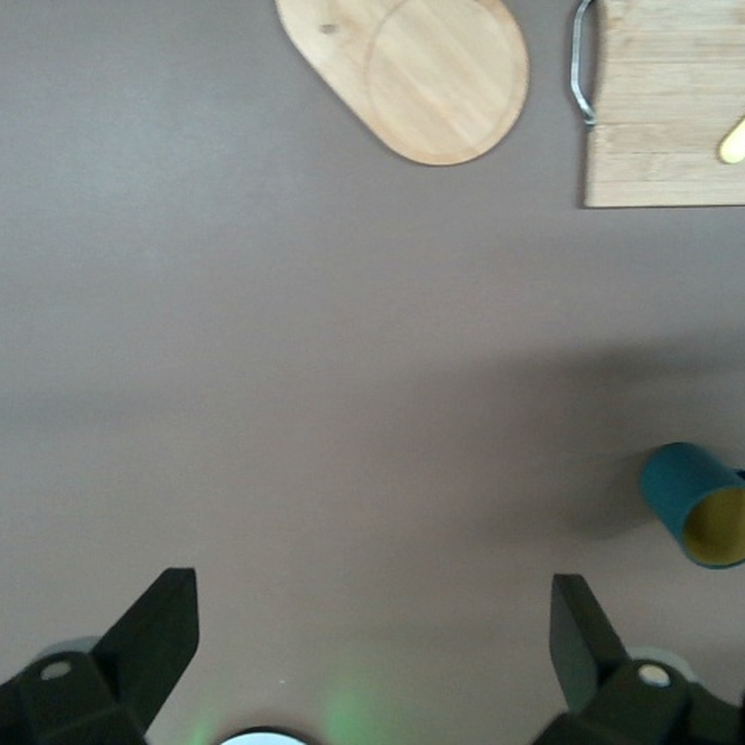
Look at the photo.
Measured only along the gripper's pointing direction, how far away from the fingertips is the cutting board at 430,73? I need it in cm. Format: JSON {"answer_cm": 33.5}
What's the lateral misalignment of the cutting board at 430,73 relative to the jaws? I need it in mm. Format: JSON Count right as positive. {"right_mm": 24}
